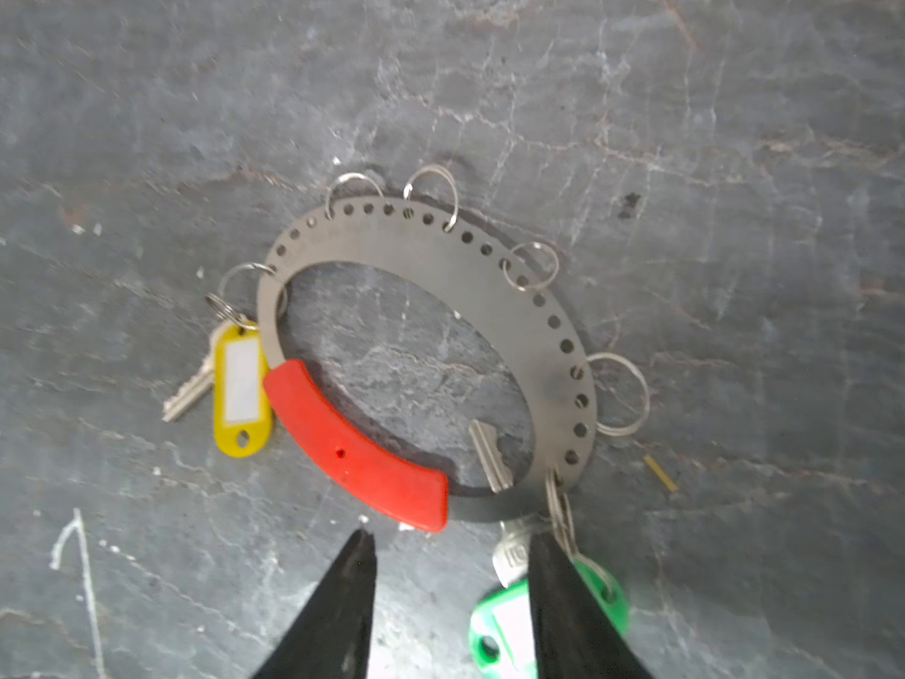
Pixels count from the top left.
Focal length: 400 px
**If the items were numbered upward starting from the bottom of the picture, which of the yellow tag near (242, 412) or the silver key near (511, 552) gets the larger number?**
the yellow tag

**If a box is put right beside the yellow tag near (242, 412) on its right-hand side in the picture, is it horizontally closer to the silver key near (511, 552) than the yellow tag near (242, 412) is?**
yes

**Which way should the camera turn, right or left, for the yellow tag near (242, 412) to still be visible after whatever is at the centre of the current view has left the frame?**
left

